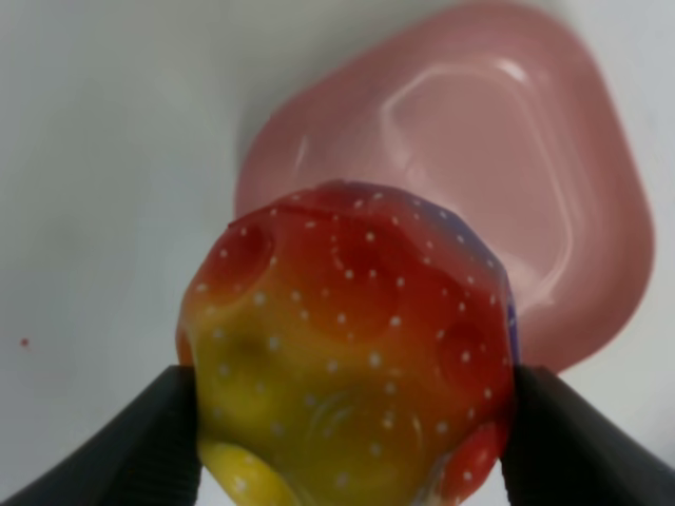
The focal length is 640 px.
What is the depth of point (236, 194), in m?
0.230
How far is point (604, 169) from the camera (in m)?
0.235
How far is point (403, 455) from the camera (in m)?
0.099
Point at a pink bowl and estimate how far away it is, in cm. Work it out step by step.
Location: (548, 157)
Opposite edges: (322, 79), (653, 247)
Size in the image = √((653 - 322)² + (247 - 79)²) = 371 px
Actual size ≈ 13.6 cm
Distance from the camera = focal length × actual size / size in the image = 640 × 13.6 / 371 = 23.5 cm
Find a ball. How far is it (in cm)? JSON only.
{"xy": [348, 348], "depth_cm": 10.0}
